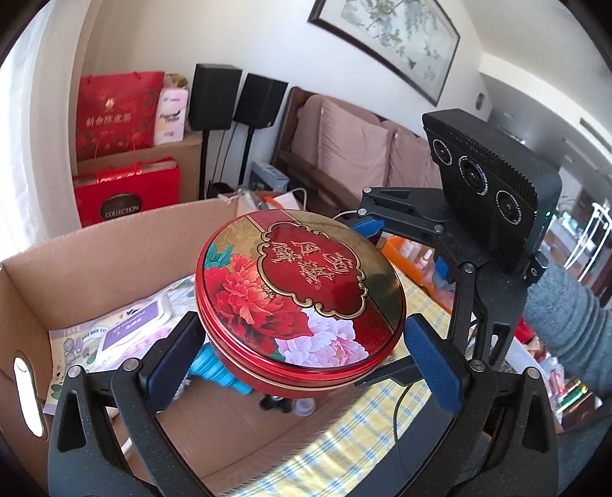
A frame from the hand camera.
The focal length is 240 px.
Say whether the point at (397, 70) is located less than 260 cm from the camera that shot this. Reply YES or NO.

YES

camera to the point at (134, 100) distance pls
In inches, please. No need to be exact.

14

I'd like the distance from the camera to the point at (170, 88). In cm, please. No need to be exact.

47

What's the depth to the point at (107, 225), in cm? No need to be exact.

18

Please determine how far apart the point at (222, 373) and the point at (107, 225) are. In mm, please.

198

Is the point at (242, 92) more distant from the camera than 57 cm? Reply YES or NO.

YES

